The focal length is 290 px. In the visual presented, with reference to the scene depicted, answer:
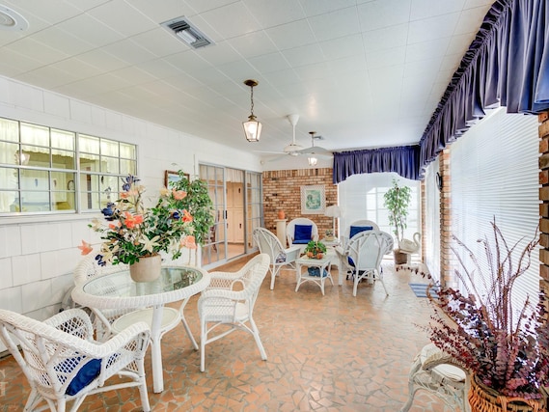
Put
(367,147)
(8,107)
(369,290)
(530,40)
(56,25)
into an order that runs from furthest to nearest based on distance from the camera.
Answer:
(367,147) → (369,290) → (8,107) → (56,25) → (530,40)

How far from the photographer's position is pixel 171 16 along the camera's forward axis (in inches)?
70.6

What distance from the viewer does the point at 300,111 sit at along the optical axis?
3708 millimetres

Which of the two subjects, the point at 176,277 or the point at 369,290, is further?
the point at 369,290

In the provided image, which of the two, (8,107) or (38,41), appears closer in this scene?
(38,41)

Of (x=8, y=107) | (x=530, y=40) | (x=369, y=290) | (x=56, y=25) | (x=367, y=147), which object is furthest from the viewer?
(x=367, y=147)

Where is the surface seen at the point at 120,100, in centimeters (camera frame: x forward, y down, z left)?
(327, -119, 174)

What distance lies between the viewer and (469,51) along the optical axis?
7.06ft

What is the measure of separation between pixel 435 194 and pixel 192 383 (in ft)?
14.4

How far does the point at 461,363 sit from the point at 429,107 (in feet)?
10.5

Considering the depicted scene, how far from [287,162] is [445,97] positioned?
14.5 ft

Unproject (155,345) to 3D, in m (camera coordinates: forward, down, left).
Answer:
(2.02, 0.97, 0.83)

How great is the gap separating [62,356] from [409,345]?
2.62 m

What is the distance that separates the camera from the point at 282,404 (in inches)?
74.7

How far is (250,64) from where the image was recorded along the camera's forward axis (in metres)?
2.42

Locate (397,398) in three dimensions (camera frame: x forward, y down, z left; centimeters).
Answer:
(193, 129, -82)

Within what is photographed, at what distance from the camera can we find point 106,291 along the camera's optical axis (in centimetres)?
211

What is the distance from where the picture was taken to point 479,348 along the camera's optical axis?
120cm

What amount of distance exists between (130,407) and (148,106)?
3.02 metres

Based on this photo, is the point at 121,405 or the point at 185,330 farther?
the point at 185,330

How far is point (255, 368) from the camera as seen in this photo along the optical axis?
7.59ft

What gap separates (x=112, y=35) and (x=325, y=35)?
57.6 inches

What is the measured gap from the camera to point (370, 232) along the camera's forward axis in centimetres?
392
